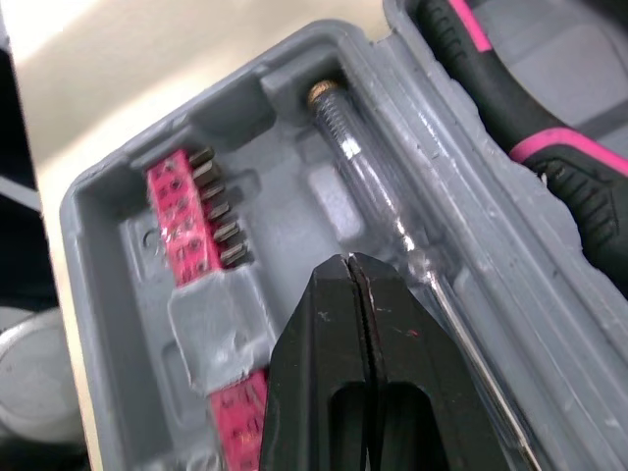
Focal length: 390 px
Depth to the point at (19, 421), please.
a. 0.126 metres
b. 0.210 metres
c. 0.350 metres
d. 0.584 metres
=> b
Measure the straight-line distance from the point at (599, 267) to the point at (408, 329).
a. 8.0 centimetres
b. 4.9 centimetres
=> b
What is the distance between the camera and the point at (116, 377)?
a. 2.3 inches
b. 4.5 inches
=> b
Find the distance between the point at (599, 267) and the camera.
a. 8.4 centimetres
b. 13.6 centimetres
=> a
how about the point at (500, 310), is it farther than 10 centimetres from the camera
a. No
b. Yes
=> a
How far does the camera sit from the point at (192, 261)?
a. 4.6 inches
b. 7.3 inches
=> a
